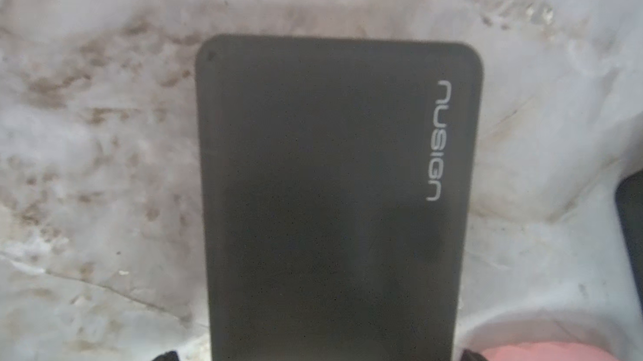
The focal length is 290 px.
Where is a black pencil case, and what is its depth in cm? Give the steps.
Pixel: (338, 214)
Opposite edges: (205, 250), (462, 250)
Size in the image = 462 - 205 = 257 px
Physical size ≈ 6.7 cm
Distance = focal length × physical size / size in the image = 290 × 6.7 / 257 = 7.6 cm
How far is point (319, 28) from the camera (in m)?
0.090
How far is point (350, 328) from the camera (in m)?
0.080
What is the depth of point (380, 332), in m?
0.081
